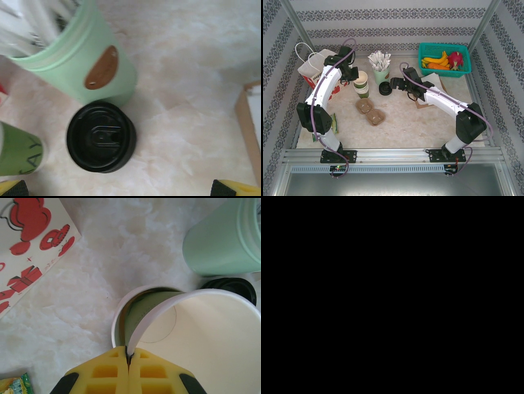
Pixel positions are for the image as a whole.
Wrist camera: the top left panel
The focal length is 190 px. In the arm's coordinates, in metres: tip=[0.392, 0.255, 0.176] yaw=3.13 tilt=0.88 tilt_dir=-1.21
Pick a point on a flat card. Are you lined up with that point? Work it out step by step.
Flat card: at (254, 130)
Spot straight below the gripper: (171, 187)
Error right in the image ≈ 0.088 m
Error up in the image ≈ 0.050 m
Image right, in the arm's axes = (cos(yaw), sin(yaw)) = (cos(3.13), sin(3.13)) = (-1.000, 0.012)
Image up, in the arm's axes = (-sin(yaw), cos(yaw)) = (-0.012, -1.000)
Move = error right × image right + error up × image up = 0.088 × (-1.000, 0.012) + 0.050 × (-0.012, -1.000) = (-0.089, -0.049) m
Target = tip + move = (0.392, 0.255) + (-0.089, -0.049) = (0.303, 0.206) m
Distance to move = √((-0.089)² + (-0.049)²) = 0.102 m
Lined up (within 0.02 m)? 0.102 ≥ 0.02, so no
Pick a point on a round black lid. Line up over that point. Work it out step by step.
Round black lid: at (101, 136)
Spot straight below the gripper: (171, 187)
Error right in the image ≈ -0.083 m
Error up in the image ≈ 0.066 m
Image right, in the arm's axes = (cos(yaw), sin(yaw)) = (cos(3.13), sin(3.13)) = (-1.000, 0.012)
Image up, in the arm's axes = (-sin(yaw), cos(yaw)) = (-0.012, -1.000)
Move = error right × image right + error up × image up = -0.083 × (-1.000, 0.012) + 0.066 × (-0.012, -1.000) = (0.082, -0.067) m
Target = tip + move = (0.392, 0.255) + (0.082, -0.067) = (0.474, 0.188) m
Distance to move = √(0.082² + (-0.067)²) = 0.106 m
Lined up already (within 0.02 m)? 0.106 ≥ 0.02, so no
